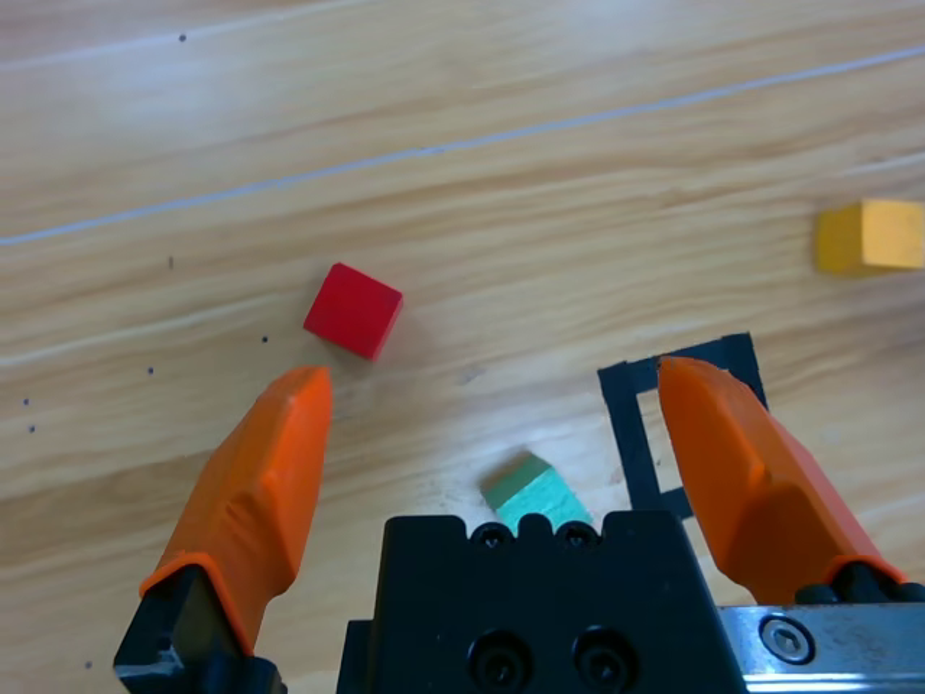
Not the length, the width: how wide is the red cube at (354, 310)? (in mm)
The true width of the red cube at (354, 310) is 42 mm.
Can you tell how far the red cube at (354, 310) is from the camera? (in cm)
From where the picture was taken, the red cube at (354, 310) is about 29.7 cm away.
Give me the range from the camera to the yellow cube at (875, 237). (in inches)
The estimated depth of the yellow cube at (875, 237) from the camera is 12.8 in.
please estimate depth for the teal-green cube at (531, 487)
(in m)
The estimated depth of the teal-green cube at (531, 487) from the camera is 0.299 m.
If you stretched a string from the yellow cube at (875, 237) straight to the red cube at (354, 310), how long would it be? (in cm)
A string stretched from the yellow cube at (875, 237) to the red cube at (354, 310) would measure 30.0 cm.
